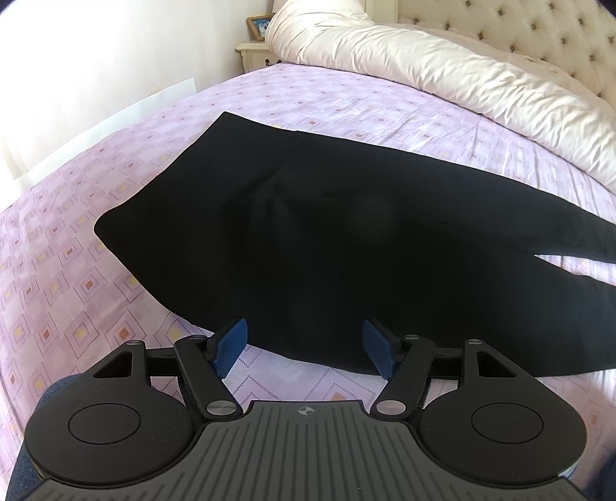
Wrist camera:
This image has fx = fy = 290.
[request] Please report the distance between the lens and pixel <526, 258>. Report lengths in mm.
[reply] ~221 mm
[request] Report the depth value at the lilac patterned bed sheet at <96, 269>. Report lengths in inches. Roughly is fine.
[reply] ~10 in
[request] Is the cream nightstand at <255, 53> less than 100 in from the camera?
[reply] Yes
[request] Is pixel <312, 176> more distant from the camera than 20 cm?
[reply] Yes
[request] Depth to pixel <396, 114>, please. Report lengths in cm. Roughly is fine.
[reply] ~46 cm
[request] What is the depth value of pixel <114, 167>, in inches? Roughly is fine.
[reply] ~15 in
